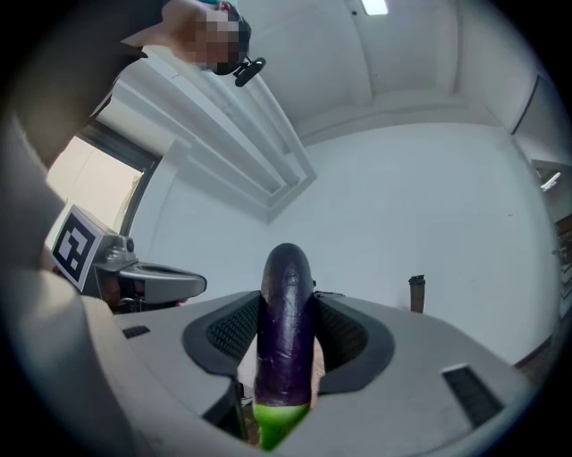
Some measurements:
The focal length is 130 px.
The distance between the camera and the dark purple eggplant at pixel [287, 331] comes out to 81 millimeters.
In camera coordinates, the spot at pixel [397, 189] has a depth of 594 millimeters.
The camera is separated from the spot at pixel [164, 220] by 616 millimeters.
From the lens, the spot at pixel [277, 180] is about 1026 millimeters away.
